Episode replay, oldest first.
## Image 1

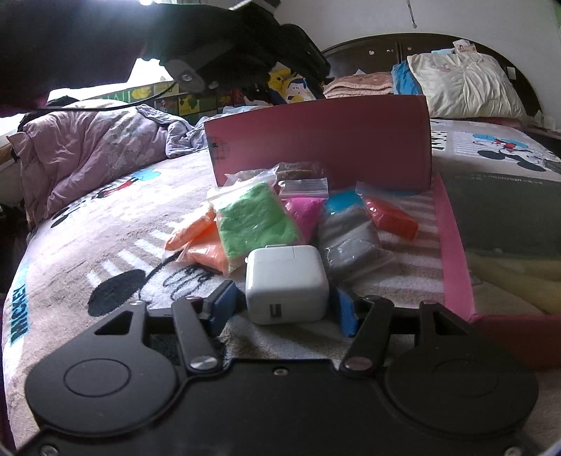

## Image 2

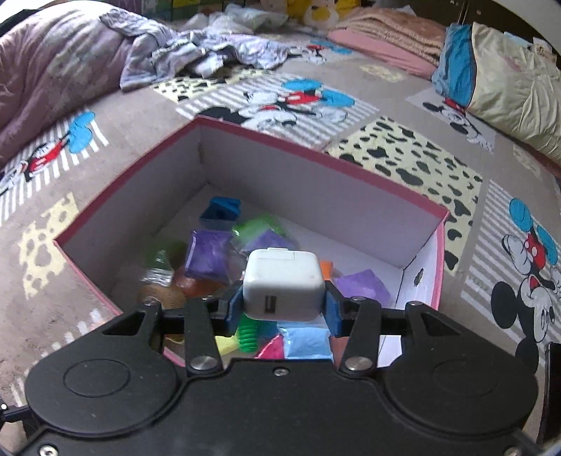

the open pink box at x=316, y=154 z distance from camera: 23 centimeters.
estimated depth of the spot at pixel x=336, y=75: 66 centimeters.
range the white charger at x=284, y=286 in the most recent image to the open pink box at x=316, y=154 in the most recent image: 16 centimeters.
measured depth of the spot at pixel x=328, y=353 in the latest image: 20 centimeters.
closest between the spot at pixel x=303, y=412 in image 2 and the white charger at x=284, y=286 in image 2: The spot at pixel x=303, y=412 in image 2.
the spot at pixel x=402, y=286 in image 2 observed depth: 26 centimeters.
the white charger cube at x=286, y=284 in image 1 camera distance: 13 centimeters.
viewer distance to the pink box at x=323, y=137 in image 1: 27 centimeters.
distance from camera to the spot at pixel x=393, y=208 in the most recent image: 23 centimeters.
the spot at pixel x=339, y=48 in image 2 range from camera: 90 centimeters.
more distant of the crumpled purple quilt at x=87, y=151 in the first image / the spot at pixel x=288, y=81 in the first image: The spot at pixel x=288, y=81 in the first image.
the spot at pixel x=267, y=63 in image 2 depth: 67 centimeters.
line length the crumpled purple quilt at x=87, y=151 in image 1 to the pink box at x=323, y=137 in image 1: 84 centimeters.
